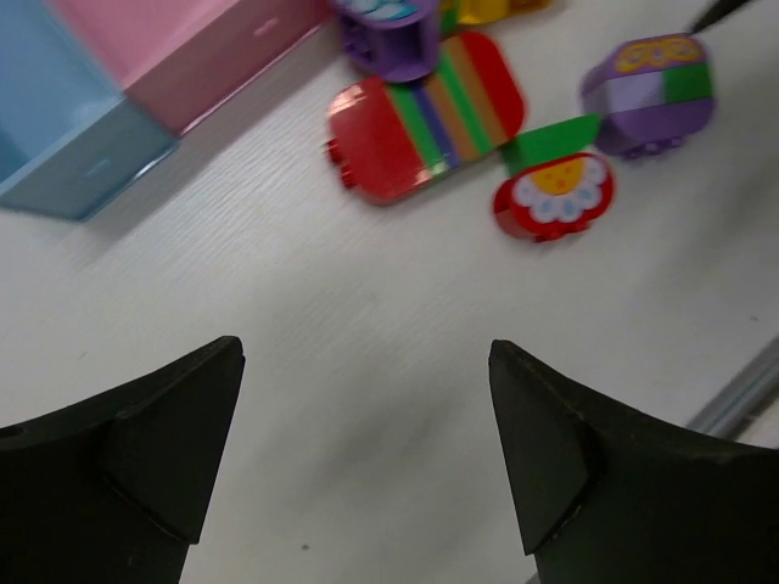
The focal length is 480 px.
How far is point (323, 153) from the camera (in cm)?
28.5
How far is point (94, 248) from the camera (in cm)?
27.5
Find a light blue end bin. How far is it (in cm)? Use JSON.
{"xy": [77, 142], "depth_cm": 20.5}
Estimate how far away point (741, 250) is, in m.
0.312
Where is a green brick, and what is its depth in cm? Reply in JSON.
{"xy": [688, 82], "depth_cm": 27.1}
